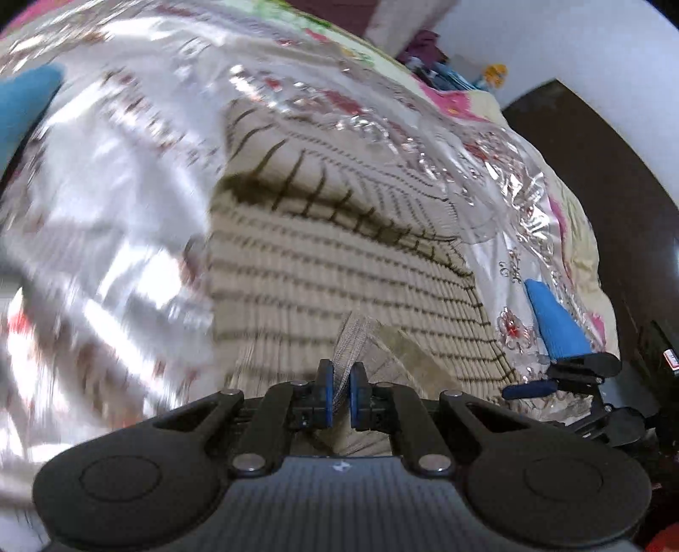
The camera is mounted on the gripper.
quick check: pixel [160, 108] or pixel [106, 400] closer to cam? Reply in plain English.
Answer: Pretty sure it's pixel [106, 400].
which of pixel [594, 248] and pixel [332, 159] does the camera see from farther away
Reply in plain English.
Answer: Pixel [594, 248].
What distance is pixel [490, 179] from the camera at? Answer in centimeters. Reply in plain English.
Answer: 78.9 cm, roughly.
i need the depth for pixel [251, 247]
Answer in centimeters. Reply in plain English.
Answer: 23.9 cm.
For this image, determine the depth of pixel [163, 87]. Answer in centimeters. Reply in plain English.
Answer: Roughly 25.5 cm from the viewpoint.
